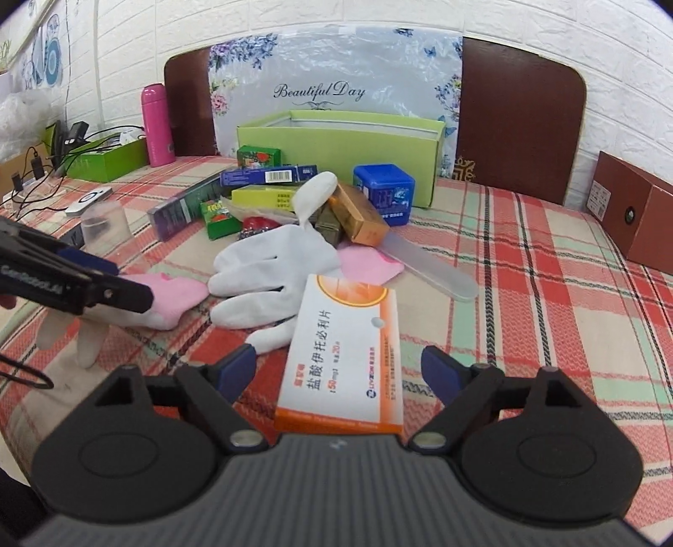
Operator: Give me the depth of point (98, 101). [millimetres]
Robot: 679 millimetres
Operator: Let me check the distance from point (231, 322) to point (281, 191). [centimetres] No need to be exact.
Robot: 14 centimetres
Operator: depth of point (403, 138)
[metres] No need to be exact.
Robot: 0.33 metres
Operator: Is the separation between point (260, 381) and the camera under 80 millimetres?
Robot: no
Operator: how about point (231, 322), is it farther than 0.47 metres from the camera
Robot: no
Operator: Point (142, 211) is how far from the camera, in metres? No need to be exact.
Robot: 0.39 metres
